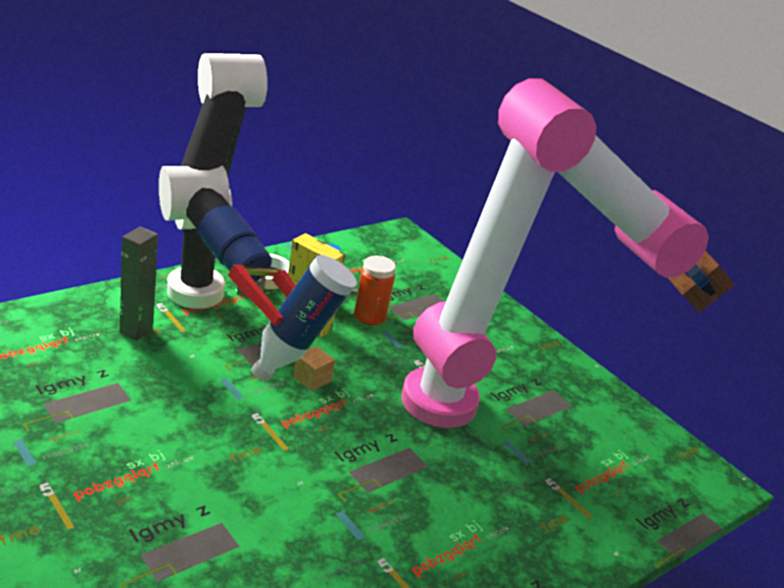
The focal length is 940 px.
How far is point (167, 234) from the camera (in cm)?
338.0
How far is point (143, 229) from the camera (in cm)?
159.2
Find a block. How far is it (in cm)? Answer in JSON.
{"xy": [700, 295], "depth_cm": 176.4}
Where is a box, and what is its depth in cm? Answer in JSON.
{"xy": [138, 282], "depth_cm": 159.3}
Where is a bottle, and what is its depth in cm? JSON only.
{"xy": [304, 315], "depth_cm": 125.7}
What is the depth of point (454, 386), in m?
1.57
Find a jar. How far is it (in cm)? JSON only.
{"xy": [374, 290], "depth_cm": 177.9}
